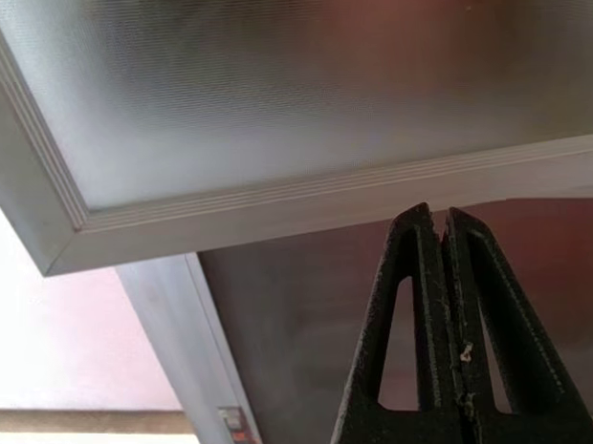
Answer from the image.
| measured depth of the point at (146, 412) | 114 centimeters |
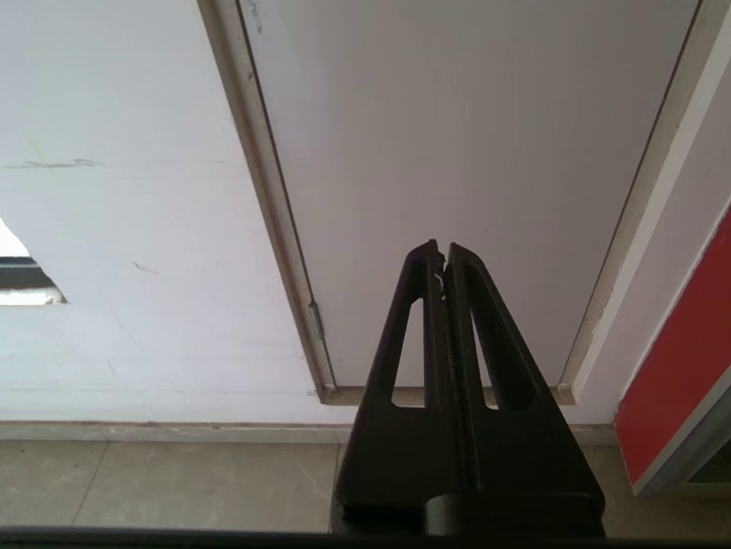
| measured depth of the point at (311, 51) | 59 centimeters |
